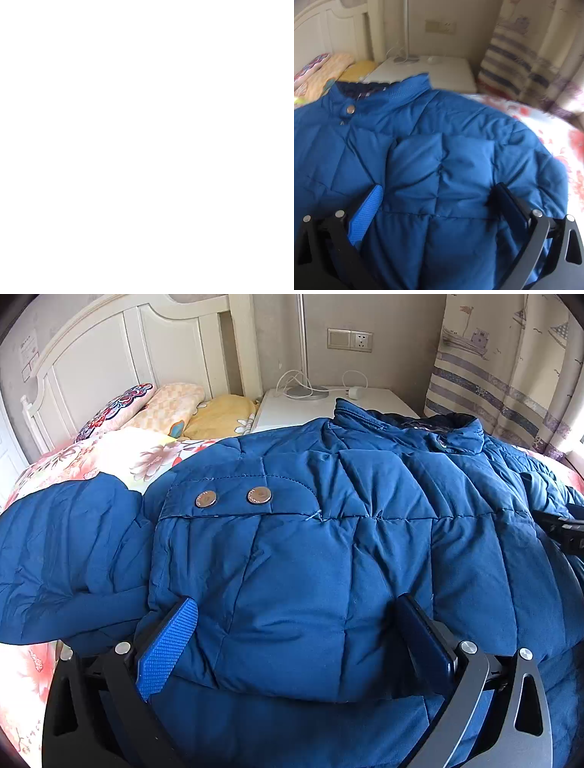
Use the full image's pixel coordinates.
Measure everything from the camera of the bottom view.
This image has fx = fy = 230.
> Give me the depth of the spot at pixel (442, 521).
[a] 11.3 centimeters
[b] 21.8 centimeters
[a] 11.3 centimeters
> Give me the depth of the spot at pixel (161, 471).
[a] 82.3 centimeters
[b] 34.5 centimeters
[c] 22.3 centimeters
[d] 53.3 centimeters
[c] 22.3 centimeters
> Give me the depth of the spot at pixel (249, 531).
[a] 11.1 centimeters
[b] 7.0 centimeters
[a] 11.1 centimeters
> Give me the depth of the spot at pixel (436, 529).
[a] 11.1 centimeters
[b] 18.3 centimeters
[a] 11.1 centimeters
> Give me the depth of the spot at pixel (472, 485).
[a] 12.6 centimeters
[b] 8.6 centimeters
[a] 12.6 centimeters
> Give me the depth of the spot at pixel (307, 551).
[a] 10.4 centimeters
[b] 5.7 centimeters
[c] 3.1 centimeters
[a] 10.4 centimeters
